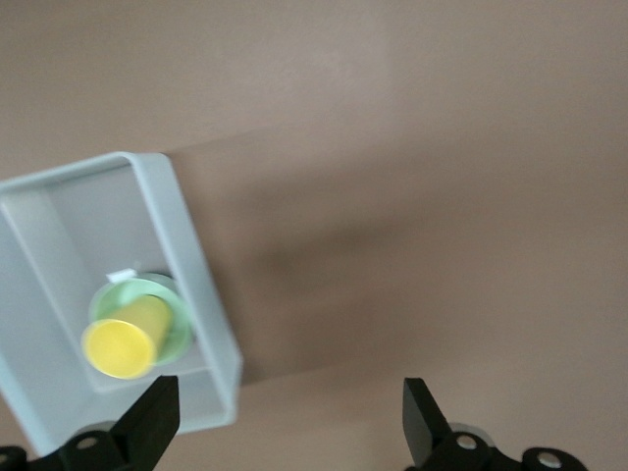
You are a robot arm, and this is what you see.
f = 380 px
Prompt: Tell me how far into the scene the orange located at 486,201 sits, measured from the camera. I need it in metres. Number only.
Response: Orange not visible.

Prompt: how far is pixel 292,22 from the cup located at 126,338 in real life
I need it in metres. Number only.
Response: 0.363

